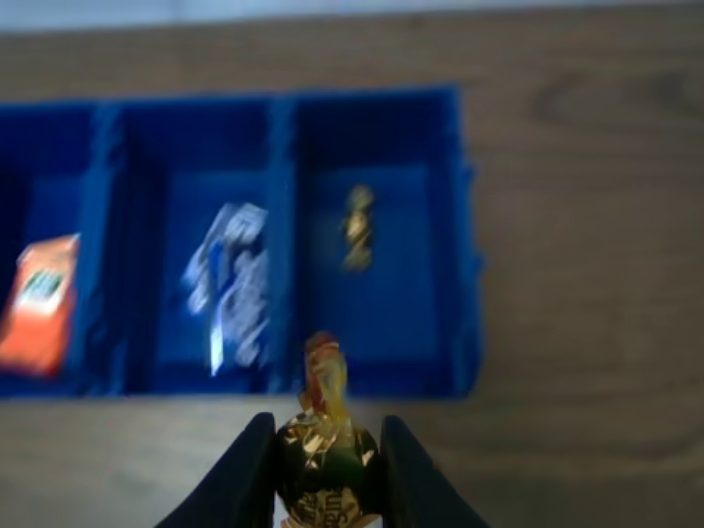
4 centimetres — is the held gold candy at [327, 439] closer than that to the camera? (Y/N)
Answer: N.
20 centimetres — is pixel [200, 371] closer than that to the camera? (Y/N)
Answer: N.
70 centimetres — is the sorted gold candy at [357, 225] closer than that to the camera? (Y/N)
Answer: Y.
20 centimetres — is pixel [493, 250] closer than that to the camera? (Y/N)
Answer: N.
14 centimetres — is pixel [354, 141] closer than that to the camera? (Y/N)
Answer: N.
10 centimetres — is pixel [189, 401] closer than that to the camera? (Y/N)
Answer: N.
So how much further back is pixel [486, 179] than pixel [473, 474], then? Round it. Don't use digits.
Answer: Six centimetres.
